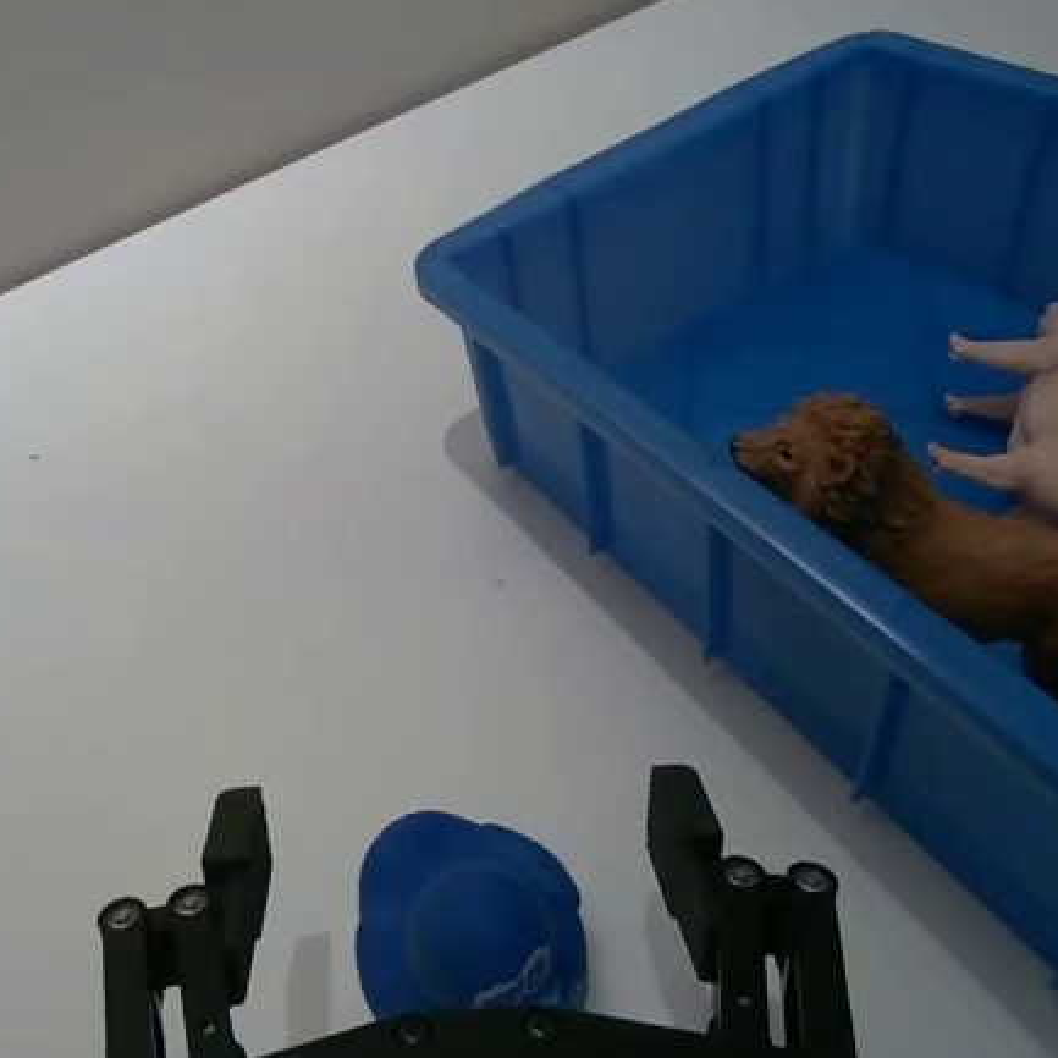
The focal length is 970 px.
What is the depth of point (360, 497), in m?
0.306
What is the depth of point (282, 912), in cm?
21.8
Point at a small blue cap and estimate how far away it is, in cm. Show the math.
Position in the image: (467, 917)
Edge pixels: (358, 917), (580, 906)
Size in pixels = √((580 − 358)² + (917 − 906)²) = 222 px
Actual size ≈ 4.2 cm
Distance from the camera = focal length × actual size ÷ size in pixels = 970 × 4.2 ÷ 222 = 18.4 cm
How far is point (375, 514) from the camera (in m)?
0.299
